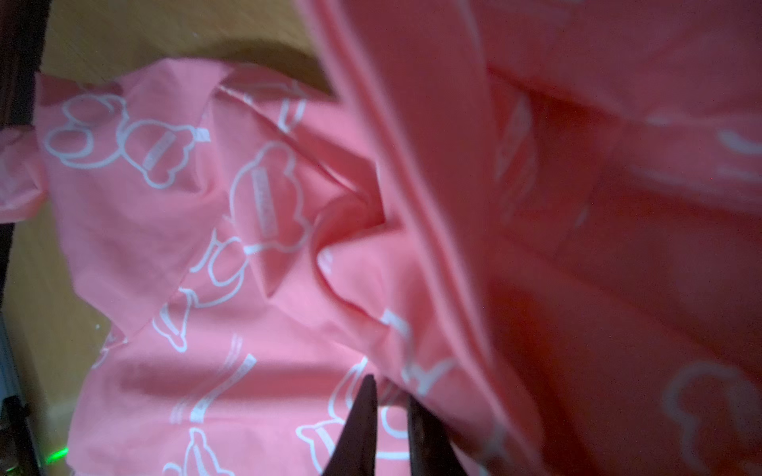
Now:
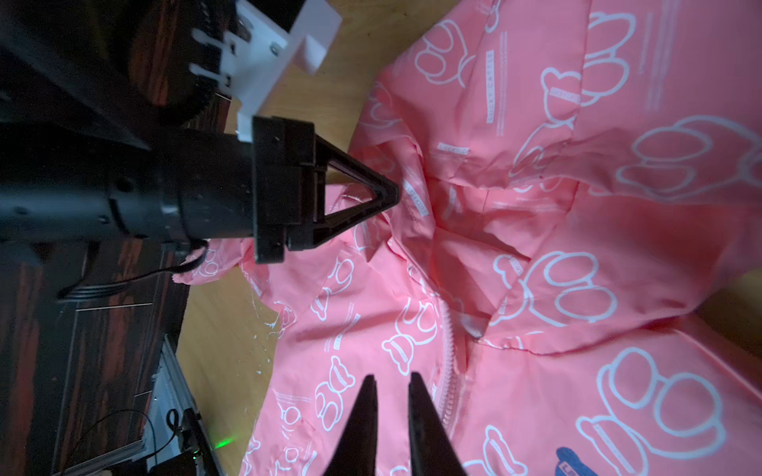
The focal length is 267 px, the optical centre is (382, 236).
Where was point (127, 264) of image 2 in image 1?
out of view
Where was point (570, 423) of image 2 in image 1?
out of view
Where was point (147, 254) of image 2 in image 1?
out of view
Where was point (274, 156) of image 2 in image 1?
moved
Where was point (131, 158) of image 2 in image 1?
out of view
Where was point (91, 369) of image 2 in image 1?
out of view
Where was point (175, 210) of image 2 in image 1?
moved
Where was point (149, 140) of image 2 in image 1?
moved
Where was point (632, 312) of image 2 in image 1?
out of view
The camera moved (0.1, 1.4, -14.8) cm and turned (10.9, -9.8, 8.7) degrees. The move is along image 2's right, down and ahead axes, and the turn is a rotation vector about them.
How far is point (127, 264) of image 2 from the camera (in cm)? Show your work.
Same point in image 1: out of view, so can't triangulate
Depth ≈ 54.8 cm
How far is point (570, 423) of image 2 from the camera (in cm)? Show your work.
Same point in image 1: out of view, so can't triangulate
Depth ≈ 14.4 cm
